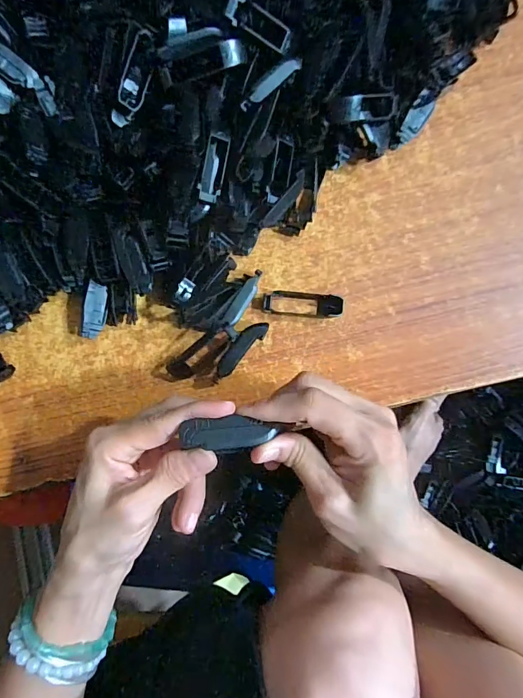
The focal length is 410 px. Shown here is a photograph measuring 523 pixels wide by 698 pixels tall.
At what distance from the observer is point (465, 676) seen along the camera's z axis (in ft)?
0.745

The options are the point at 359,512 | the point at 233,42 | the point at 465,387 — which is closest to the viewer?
the point at 359,512

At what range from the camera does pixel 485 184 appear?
1.068 feet

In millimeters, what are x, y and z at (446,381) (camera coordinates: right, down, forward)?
(130, 23, 305)

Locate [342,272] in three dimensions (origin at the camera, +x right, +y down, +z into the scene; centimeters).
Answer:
(5.9, -5.7, 31.5)

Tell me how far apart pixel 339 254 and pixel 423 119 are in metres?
0.116

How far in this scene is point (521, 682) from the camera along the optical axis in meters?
0.221

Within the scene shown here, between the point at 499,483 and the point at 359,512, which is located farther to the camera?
the point at 499,483

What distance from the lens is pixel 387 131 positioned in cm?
30.8

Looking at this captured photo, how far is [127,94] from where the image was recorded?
0.866 ft

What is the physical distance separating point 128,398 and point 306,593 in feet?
0.576

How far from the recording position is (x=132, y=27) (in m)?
0.261

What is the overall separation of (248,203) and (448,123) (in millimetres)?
176

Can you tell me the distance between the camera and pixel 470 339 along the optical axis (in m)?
0.311

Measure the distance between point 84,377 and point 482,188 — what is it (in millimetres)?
331

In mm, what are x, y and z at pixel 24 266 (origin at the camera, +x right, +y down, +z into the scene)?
(-168, -58, 273)

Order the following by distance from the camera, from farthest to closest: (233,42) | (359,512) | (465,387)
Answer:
(465,387) > (233,42) > (359,512)

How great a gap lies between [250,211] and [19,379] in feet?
0.700

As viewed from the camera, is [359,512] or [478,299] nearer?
[359,512]

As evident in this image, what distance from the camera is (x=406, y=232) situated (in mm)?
319

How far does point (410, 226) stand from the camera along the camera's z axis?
0.320 metres

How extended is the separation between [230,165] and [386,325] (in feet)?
0.515

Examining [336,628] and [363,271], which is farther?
[363,271]
